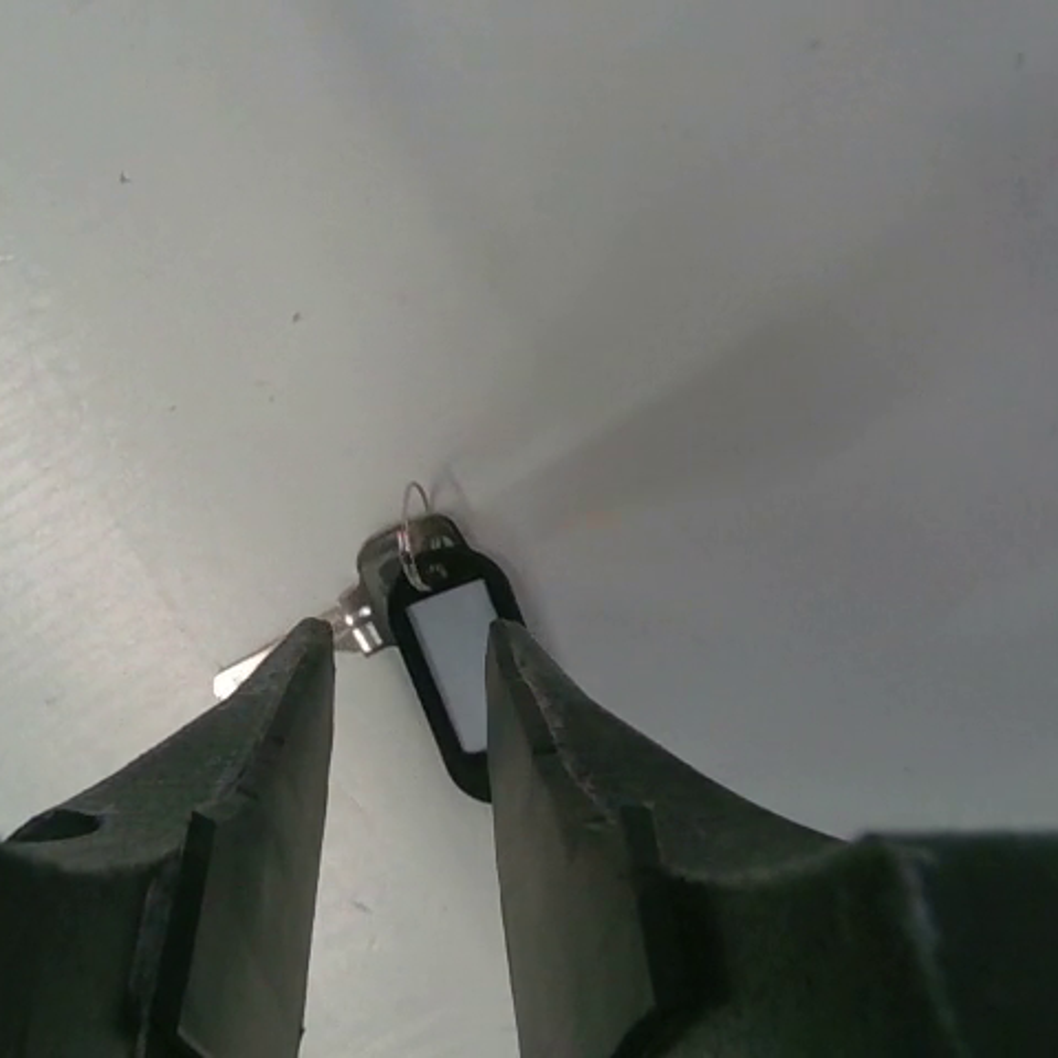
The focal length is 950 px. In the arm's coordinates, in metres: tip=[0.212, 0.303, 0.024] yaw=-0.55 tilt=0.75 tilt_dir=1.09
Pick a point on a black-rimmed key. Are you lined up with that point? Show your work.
Black-rimmed key: at (452, 655)
Spot straight below the gripper: (414, 612)
Offset right in the image ≈ 0.006 m
Offset up in the image ≈ -0.008 m
Image right, in the arm's axes = (cos(yaw), sin(yaw)) = (cos(-0.55), sin(-0.55)) = (0.853, -0.523)
Image up, in the arm's axes = (-sin(yaw), cos(yaw)) = (0.523, 0.853)
Move = offset right × image right + offset up × image up = 0.006 × (0.853, -0.523) + (-0.008) × (0.523, 0.853) = (0.001, -0.010) m
Goal = tip + move = (0.212, 0.303) + (0.001, -0.010) = (0.213, 0.293) m
Distance to move = √(0.001² + (-0.010)²) = 0.010 m
Lined up (within 0.02 m)? 0.010 < 0.02, so yes
